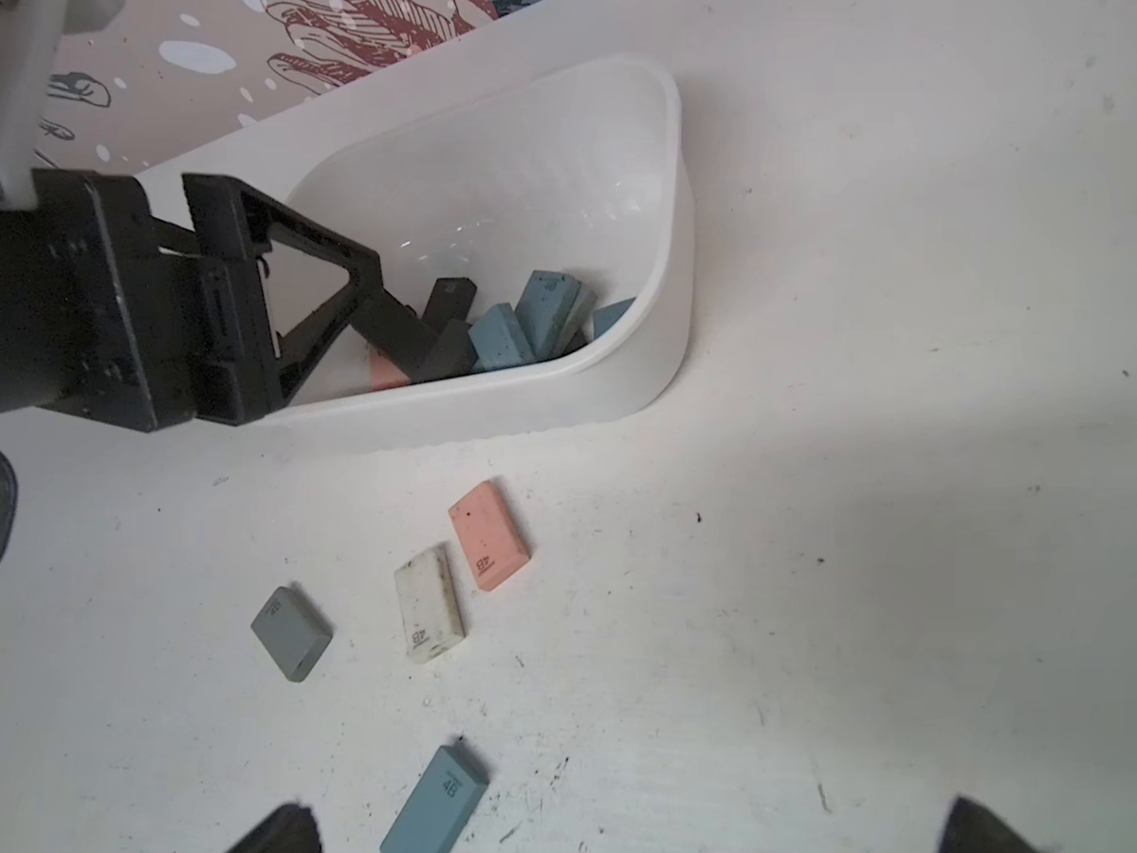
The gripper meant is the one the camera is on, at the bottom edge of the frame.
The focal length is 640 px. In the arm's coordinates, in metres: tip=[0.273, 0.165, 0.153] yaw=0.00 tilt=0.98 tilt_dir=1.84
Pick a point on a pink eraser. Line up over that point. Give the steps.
Pink eraser: pixel (498, 556)
Where the gripper would land: (786, 824)
Offset right in the image ≈ -0.117 m
Offset up in the image ≈ 0.100 m
Image right, in the arm's axes = (cos(yaw), sin(yaw)) = (cos(0.00), sin(0.00)) = (1.000, 0.000)
Image up, in the arm's axes = (-sin(yaw), cos(yaw)) = (0.000, 1.000)
Move = offset right × image right + offset up × image up = -0.117 × (1.000, 0.000) + 0.100 × (0.000, 1.000) = (-0.117, 0.100) m
Goal = tip + move = (0.273, 0.165) + (-0.117, 0.100) = (0.156, 0.265) m
Distance to move = √((-0.117)² + 0.100²) = 0.154 m
Lined up before moving (within 0.02 m)? 0.154 ≥ 0.02, so no
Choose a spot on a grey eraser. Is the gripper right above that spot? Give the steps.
Grey eraser: pixel (289, 627)
Where the gripper would land: (786, 824)
Offset right in the image ≈ -0.238 m
Offset up in the image ≈ 0.080 m
Image right, in the arm's axes = (cos(yaw), sin(yaw)) = (cos(0.00), sin(0.00)) = (1.000, 0.000)
Image up, in the arm's axes = (-sin(yaw), cos(yaw)) = (0.000, 1.000)
Move = offset right × image right + offset up × image up = -0.238 × (1.000, 0.000) + 0.080 × (0.000, 1.000) = (-0.238, 0.080) m
Goal = tip + move = (0.273, 0.165) + (-0.238, 0.080) = (0.035, 0.245) m
Distance to move = √((-0.238)² + 0.080²) = 0.251 m
Lined up (within 0.02 m)? 0.251 ≥ 0.02, so no
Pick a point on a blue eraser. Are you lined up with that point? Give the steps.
Blue eraser: pixel (422, 837)
Where the gripper would land: (786, 824)
Offset right in the image ≈ -0.143 m
Offset up in the image ≈ -0.005 m
Image right, in the arm's axes = (cos(yaw), sin(yaw)) = (cos(0.00), sin(0.00)) = (1.000, 0.000)
Image up, in the arm's axes = (-sin(yaw), cos(yaw)) = (0.000, 1.000)
Move = offset right × image right + offset up × image up = -0.143 × (1.000, 0.000) + (-0.005) × (0.000, 1.000) = (-0.143, -0.005) m
Goal = tip + move = (0.273, 0.165) + (-0.143, -0.005) = (0.130, 0.160) m
Distance to move = √((-0.143)² + (-0.005)²) = 0.143 m
Lined up (within 0.02 m)? 0.143 ≥ 0.02, so no
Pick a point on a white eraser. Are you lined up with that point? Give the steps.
White eraser: pixel (422, 580)
Where the gripper would land: (786, 824)
Offset right in the image ≈ -0.158 m
Offset up in the image ≈ 0.095 m
Image right, in the arm's axes = (cos(yaw), sin(yaw)) = (cos(0.00), sin(0.00)) = (1.000, 0.000)
Image up, in the arm's axes = (-sin(yaw), cos(yaw)) = (0.000, 1.000)
Move = offset right × image right + offset up × image up = -0.158 × (1.000, 0.000) + 0.095 × (0.000, 1.000) = (-0.158, 0.095) m
Goal = tip + move = (0.273, 0.165) + (-0.158, 0.095) = (0.115, 0.260) m
Distance to move = √((-0.158)² + 0.095²) = 0.184 m
Lined up (within 0.02 m)? 0.184 ≥ 0.02, so no
